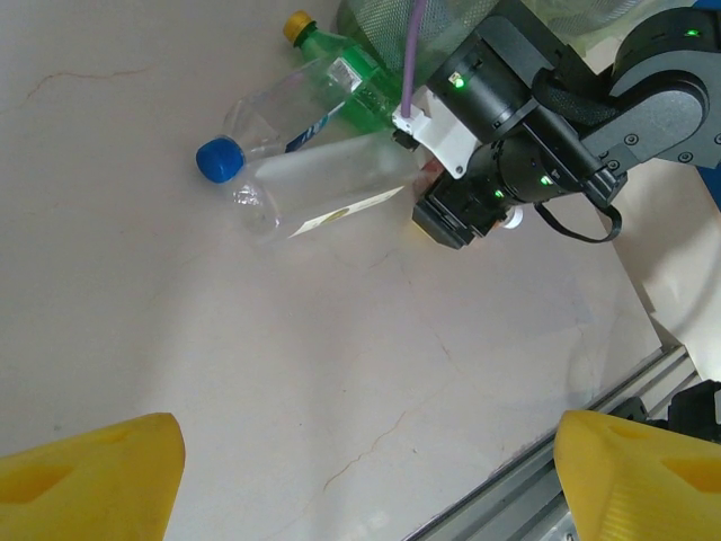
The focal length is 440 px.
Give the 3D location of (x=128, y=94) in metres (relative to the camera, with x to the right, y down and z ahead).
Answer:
(-0.182, -0.138, 0.344)

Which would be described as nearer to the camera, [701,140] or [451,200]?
[701,140]

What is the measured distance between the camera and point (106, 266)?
0.292m

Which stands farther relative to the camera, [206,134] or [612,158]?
[206,134]

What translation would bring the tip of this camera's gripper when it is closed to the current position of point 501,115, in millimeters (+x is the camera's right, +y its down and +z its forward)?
(84, -129, 175)

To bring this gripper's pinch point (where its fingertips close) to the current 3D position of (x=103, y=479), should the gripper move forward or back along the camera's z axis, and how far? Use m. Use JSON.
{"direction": "back", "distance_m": 0.025}

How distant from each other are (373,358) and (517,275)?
242 mm

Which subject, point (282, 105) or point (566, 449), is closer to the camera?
point (566, 449)

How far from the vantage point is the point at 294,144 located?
1.178 ft

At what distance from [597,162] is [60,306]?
338mm

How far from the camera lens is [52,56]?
32.2 centimetres

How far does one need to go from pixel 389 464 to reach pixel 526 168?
24.7 cm

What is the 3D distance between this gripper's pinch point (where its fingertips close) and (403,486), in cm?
29.5

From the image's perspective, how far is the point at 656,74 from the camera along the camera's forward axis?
0.219 metres

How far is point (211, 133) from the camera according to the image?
372mm

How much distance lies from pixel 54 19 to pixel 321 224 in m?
0.255

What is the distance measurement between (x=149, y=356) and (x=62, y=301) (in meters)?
0.062

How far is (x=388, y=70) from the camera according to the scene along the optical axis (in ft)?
1.462

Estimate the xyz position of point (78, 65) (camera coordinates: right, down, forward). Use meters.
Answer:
(-0.213, -0.153, 0.330)

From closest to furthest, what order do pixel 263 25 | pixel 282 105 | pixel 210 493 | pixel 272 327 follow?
1. pixel 210 493
2. pixel 272 327
3. pixel 282 105
4. pixel 263 25

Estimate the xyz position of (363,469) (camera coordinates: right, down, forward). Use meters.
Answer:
(0.002, 0.153, 0.339)

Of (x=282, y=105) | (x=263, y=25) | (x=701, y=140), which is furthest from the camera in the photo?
(x=263, y=25)

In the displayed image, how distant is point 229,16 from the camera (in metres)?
0.428

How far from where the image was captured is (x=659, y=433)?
0.255 ft

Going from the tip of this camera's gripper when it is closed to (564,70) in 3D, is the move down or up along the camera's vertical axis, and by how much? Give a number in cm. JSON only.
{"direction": "up", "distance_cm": 14.9}

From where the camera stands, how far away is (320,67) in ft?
1.330

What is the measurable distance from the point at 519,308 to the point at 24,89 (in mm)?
494
